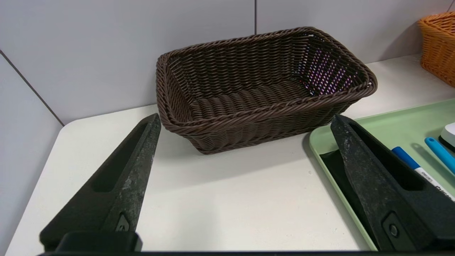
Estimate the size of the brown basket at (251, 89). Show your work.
True size ≈ 29.4 cm
Opposite edges: (158, 108), (366, 66)
Apparent size = √((366 − 158)² + (108 − 66)²) = 212 px
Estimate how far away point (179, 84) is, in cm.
40.5
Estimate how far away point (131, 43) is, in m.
0.381
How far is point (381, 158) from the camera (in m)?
0.088
